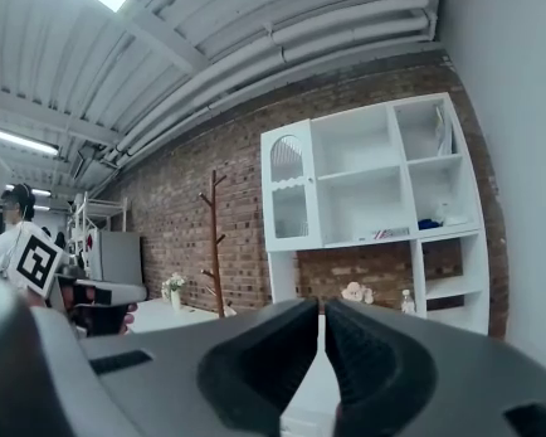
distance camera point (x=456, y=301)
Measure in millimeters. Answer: As far as I can tell, point (x=456, y=301) is 669 mm from the camera.
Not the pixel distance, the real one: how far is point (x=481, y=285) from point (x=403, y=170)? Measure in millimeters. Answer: A string stretched from point (x=481, y=285) to point (x=403, y=170) would measure 603 mm.
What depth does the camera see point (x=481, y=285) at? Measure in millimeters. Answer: Along the camera's viewing axis, point (x=481, y=285) is 462 mm out.
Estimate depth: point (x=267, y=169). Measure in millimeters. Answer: The range from the camera to point (x=267, y=169) is 998 mm.
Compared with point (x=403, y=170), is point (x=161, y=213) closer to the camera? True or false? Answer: False
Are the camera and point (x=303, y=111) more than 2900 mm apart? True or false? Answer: False
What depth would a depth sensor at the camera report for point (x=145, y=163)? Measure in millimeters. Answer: The range from the camera to point (x=145, y=163) is 2546 mm.
